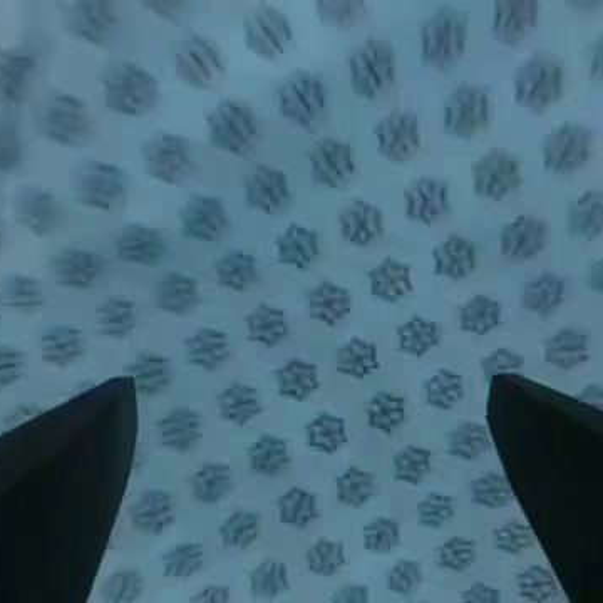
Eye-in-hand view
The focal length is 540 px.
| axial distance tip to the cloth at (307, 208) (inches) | 1.4 |
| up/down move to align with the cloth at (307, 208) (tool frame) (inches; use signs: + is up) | 1.2 |
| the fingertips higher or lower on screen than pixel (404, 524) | higher |
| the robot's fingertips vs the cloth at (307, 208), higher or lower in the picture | lower |
